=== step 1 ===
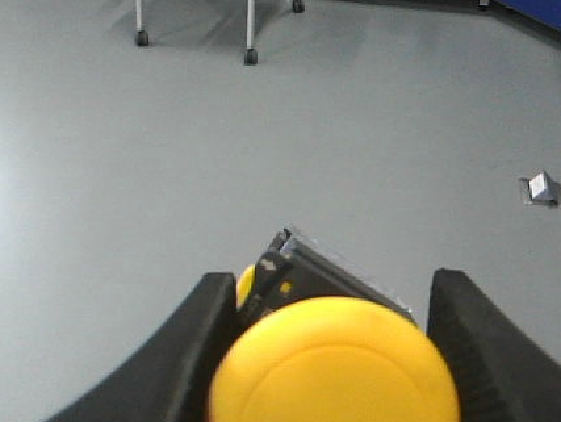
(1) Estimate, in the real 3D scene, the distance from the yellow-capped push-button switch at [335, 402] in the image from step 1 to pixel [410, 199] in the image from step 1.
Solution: About 1.72 metres.
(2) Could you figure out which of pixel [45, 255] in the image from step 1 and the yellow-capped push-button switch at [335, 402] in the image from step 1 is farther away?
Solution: Pixel [45, 255] in the image from step 1.
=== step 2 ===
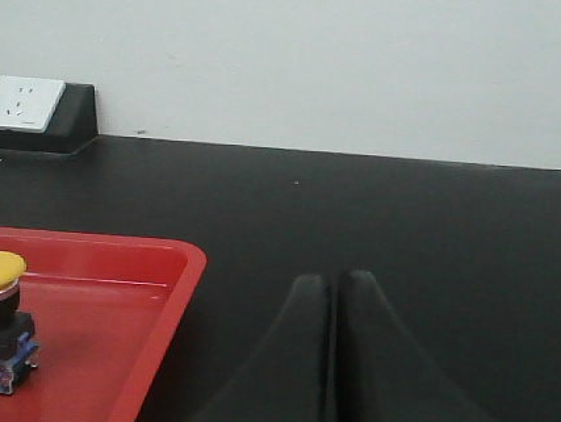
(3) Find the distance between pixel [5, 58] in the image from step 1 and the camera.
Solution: About 2.41 metres.
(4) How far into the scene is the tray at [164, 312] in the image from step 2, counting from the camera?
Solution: About 0.44 metres.
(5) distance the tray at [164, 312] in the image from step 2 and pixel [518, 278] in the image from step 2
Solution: About 0.31 metres.
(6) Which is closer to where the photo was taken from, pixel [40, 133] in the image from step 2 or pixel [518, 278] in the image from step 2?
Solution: Pixel [518, 278] in the image from step 2.
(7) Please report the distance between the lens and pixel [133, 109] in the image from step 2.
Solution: About 0.88 metres.
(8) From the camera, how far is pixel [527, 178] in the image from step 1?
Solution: About 1.85 metres.
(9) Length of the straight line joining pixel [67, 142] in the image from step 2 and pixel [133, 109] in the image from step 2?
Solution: About 0.11 metres.
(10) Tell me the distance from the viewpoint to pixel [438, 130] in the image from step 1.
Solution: About 2.04 metres.
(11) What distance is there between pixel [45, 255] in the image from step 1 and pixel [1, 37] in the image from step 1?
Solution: About 1.28 metres.
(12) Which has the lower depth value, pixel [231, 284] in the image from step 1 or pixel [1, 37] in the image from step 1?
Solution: Pixel [231, 284] in the image from step 1.
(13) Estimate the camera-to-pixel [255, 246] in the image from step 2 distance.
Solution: About 0.60 metres.
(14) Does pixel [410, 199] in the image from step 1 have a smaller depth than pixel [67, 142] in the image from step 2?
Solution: No.
